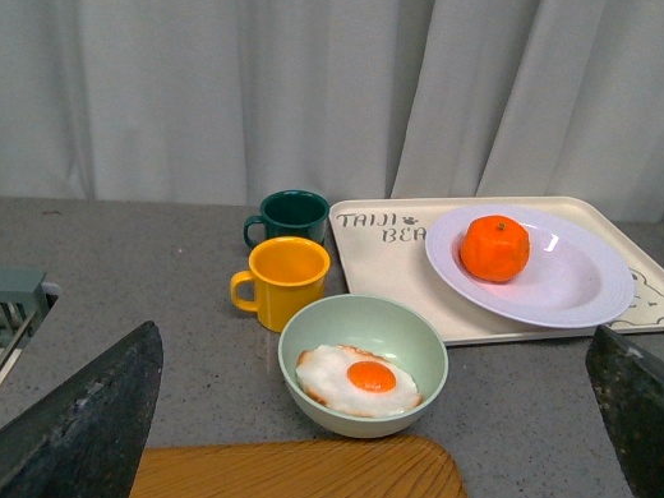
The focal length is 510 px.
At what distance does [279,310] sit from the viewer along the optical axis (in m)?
0.474

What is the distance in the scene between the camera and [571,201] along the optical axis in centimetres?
71.7

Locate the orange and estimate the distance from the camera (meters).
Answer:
(493,249), 0.545 meters

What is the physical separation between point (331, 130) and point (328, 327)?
280 millimetres

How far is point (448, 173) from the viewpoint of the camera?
68.3 centimetres

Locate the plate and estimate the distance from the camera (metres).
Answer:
[580,293], 0.570 metres

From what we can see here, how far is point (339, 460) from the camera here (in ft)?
1.206

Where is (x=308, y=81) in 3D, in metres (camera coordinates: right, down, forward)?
(-0.028, -0.200, 0.605)

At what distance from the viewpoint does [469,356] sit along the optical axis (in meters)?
0.489

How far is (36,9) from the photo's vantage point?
559 millimetres

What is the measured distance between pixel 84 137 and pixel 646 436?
2.296ft

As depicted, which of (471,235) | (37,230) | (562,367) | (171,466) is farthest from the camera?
(37,230)

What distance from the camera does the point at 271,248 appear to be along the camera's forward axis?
50.1 cm

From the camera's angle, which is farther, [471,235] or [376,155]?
[376,155]

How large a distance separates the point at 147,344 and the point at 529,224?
2.096 feet

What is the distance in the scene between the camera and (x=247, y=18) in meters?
0.571

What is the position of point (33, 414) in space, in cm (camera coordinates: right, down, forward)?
(-4.2, 2.3, 7.1)

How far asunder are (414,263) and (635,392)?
1.703ft

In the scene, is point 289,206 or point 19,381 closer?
point 19,381
